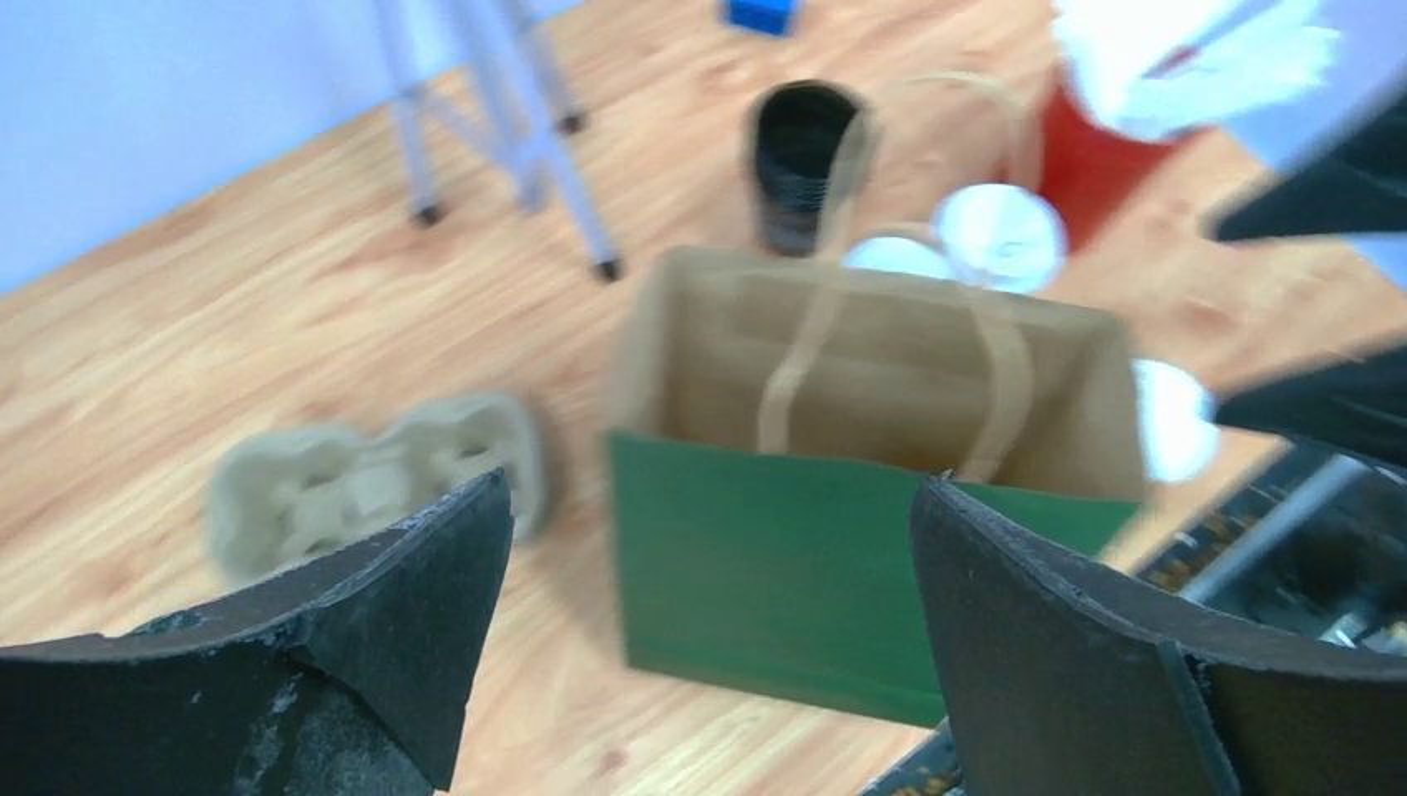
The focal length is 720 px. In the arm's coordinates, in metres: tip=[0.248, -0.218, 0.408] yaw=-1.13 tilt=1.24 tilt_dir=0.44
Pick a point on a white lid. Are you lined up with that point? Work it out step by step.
White lid: pixel (999, 228)
Going straight down, the gripper lands at: (709, 593)
Gap right in the image ≈ 0.206 m
Gap up in the image ≈ 0.262 m
Image right, in the arm's axes = (cos(yaw), sin(yaw)) = (cos(-1.13), sin(-1.13)) = (0.427, -0.904)
Image up, in the arm's axes = (-sin(yaw), cos(yaw)) = (0.904, 0.427)
Move = gap right * image right + gap up * image up = 0.206 * (0.427, -0.904) + 0.262 * (0.904, 0.427) = (0.325, -0.074) m
New position = tip + move = (0.248, -0.218) + (0.325, -0.074) = (0.573, -0.292) m
Distance to move = sqrt(0.325^2 + (-0.074)^2) = 0.333 m
Lined up (within 0.02 m)? 0.333 >= 0.02, so no
